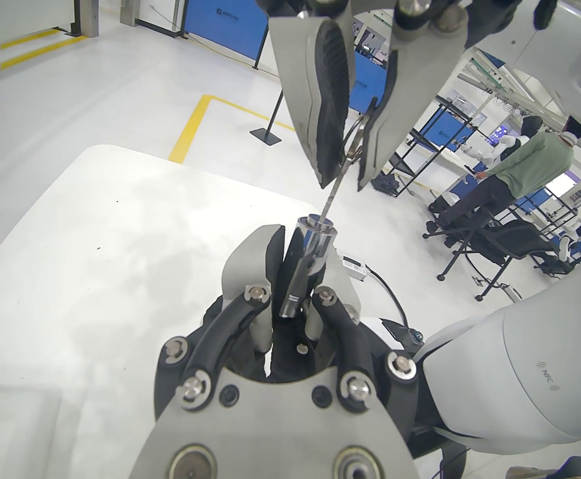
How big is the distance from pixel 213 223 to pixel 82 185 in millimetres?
254

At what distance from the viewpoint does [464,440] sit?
40.2cm

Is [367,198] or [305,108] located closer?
[305,108]

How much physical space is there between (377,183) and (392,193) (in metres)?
0.278

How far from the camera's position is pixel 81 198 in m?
0.376

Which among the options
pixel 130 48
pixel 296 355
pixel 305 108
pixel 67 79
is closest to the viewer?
pixel 305 108

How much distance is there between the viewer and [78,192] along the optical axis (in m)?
0.381

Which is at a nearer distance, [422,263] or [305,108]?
[305,108]

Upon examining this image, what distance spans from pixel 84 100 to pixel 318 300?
243.8 cm

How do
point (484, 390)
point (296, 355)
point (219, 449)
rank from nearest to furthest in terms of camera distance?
point (219, 449) < point (296, 355) < point (484, 390)

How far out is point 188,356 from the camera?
7.3cm

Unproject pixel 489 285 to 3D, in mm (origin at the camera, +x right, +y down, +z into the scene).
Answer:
(1939, 384, 1876)

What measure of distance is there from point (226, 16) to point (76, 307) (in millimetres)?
5335

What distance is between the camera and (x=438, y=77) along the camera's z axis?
0.200ft

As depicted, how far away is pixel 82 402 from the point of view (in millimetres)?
223

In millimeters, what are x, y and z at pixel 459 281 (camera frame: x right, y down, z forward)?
(1809, 378, 2089)

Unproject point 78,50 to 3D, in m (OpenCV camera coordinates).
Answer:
(-2.183, -2.111, 2.077)

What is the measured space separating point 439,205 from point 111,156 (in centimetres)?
372.3

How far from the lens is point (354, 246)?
5.871 feet

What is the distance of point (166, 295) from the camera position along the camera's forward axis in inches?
13.24

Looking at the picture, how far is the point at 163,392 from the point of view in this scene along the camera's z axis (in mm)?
64

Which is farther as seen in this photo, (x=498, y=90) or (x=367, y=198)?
(x=498, y=90)

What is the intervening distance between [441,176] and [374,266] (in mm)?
3669
